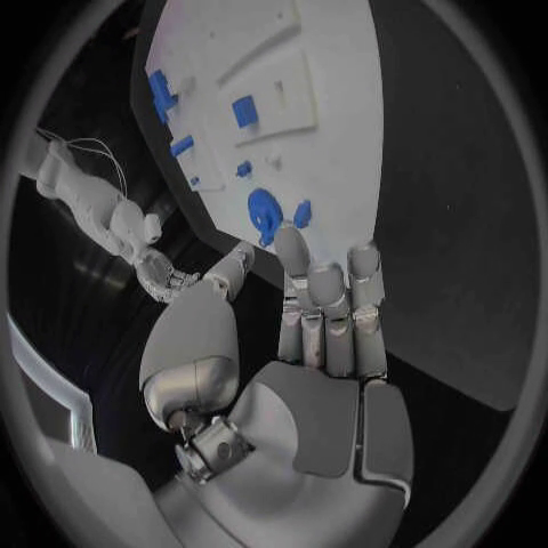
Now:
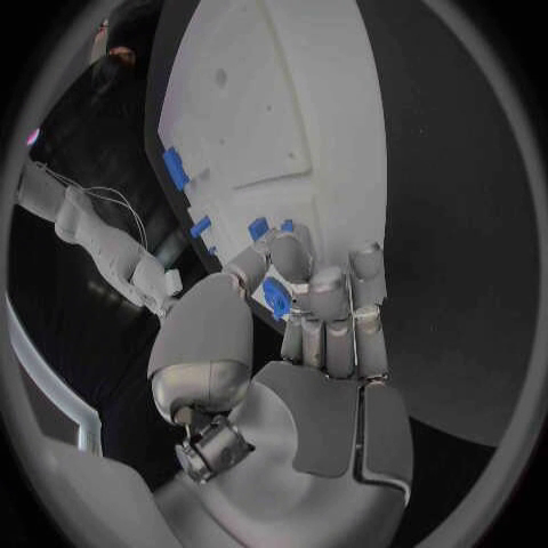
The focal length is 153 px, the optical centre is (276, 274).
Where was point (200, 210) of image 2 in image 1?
[182, 133]
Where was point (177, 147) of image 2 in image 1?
[164, 68]
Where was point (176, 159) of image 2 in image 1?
[161, 80]
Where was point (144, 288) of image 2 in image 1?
[121, 232]
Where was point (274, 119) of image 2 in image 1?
out of view
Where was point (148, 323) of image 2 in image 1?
[134, 295]
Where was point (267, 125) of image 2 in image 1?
out of view
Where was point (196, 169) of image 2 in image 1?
[182, 78]
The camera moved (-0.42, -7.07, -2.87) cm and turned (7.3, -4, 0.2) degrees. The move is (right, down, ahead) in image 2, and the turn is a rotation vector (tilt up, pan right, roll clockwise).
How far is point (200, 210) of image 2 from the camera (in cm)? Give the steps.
Same point in image 1: (182, 133)
Lens distortion: too large to triangulate
Depth by eye ~ 26.5 cm
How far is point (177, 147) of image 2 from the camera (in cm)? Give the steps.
Same point in image 1: (164, 68)
Lens distortion: too large to triangulate
Depth by eye ~ 17.8 cm
